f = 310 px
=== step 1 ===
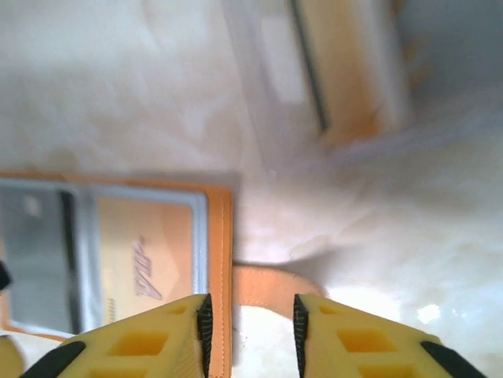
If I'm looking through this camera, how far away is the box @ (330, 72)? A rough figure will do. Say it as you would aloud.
Thirteen centimetres.
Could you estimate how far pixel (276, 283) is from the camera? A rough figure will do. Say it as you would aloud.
Fifteen centimetres.
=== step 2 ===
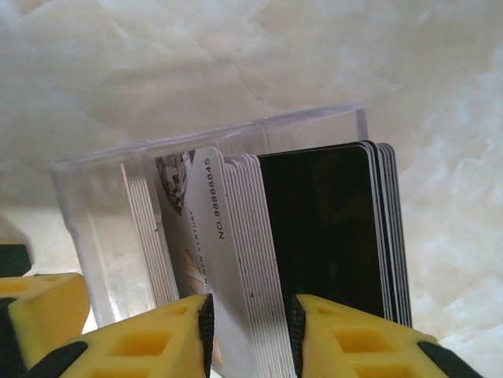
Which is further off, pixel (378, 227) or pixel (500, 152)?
Pixel (500, 152).
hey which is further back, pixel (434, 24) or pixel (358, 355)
Pixel (434, 24).
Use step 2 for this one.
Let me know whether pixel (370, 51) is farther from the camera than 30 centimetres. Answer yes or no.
No.
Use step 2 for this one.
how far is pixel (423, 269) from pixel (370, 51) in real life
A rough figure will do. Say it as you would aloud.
Twelve centimetres.
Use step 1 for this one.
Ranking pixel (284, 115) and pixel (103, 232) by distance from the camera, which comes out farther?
Pixel (103, 232).
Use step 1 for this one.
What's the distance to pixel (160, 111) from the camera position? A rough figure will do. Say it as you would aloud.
Fifteen centimetres.
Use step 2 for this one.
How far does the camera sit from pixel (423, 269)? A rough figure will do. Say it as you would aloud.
Sixteen centimetres.
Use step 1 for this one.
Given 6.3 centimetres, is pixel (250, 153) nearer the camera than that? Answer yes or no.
No.
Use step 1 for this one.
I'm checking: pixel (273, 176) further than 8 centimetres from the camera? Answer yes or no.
Yes.
